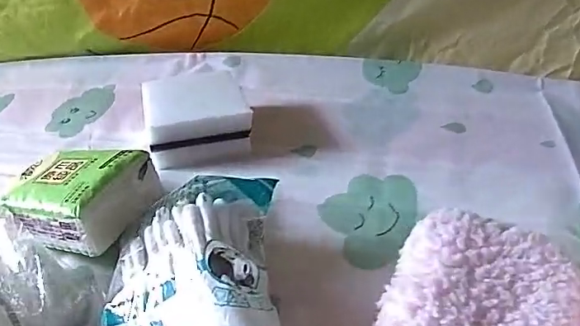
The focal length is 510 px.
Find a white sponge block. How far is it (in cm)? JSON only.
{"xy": [198, 117], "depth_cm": 25.7}
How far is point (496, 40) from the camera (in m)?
0.309
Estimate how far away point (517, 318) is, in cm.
13.6
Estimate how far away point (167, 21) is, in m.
0.348
